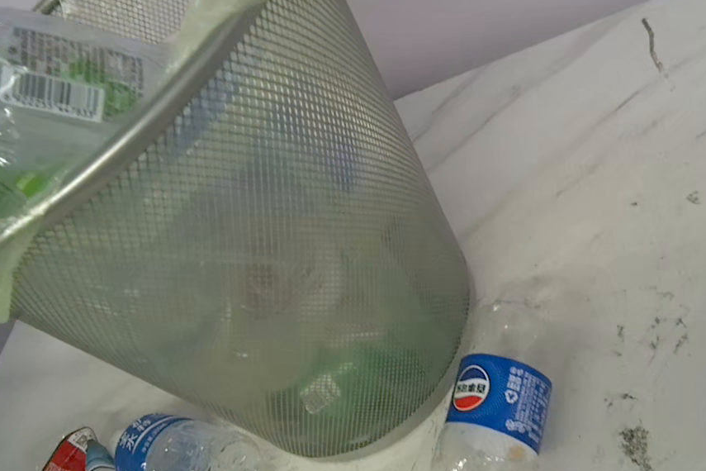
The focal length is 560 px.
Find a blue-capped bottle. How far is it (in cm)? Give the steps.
Location: (491, 435)
Edge pixels: (440, 431), (539, 451)
Apparent size = sqrt((539 - 440)^2 + (451 - 431)^2) = 101 px
True size: about 5.6 cm
Depth = focal length * true size / apparent size = 560 * 5.6 / 101 = 31.0 cm
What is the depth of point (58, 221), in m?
0.189
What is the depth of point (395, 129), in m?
0.316
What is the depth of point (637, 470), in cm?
31.7
